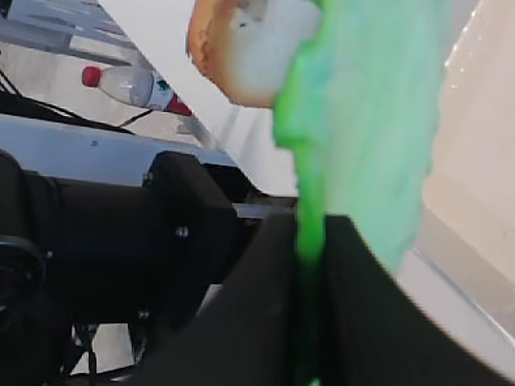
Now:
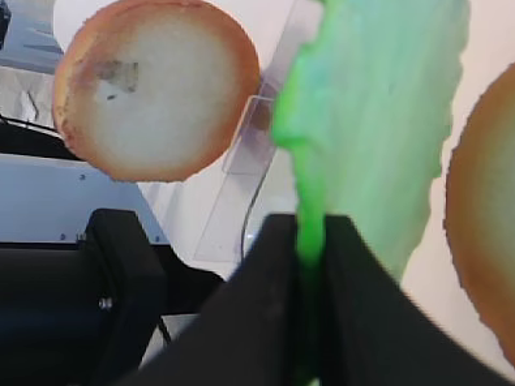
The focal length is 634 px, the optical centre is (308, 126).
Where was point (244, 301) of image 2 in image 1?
on the gripper
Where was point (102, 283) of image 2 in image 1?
[175, 215]
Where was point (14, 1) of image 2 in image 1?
out of view
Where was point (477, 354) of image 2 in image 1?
out of view
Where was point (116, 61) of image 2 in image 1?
out of view
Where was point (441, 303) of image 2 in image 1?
out of view
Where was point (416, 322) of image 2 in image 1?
on the gripper
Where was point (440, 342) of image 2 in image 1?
on the gripper
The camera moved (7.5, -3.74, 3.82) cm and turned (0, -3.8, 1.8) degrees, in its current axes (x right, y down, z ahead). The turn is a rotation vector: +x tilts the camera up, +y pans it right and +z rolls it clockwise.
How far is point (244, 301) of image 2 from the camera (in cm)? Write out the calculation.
In image 1: it moves with the camera, so can't triangulate
Estimated depth ≈ 8.6 cm
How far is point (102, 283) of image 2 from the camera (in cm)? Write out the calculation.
In image 1: (175, 215)
Lens distortion: small
With the camera's turn undone = (175, 215) rotated by (0, 3.8, -1.8) degrees = (221, 217)
Disparity in x = 221 - 102 = 119 px
Pixels from centre = 221 - 308 = -87 px
Depth = (focal length × move right - pixels from centre × move ahead) / disparity = (634 × 7.5 - (-87) × 3.82) / 119 = (4755 - (-332.34)) / 119 = 5087.34 / 119 = 42.8 cm
